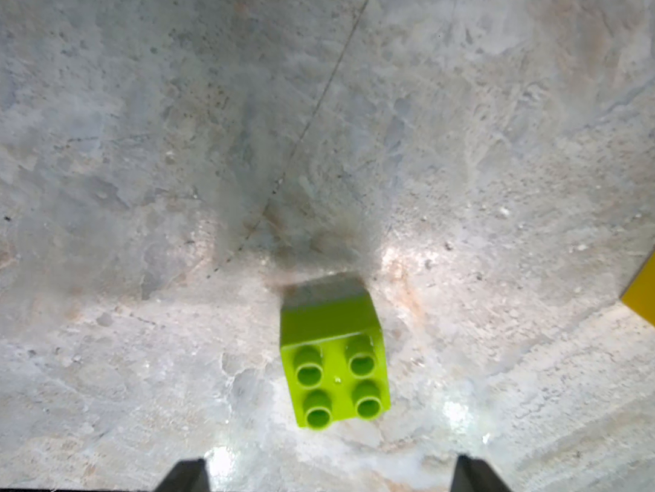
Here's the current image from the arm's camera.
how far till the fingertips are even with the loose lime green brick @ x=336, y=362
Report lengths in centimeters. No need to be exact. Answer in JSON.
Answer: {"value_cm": 3}
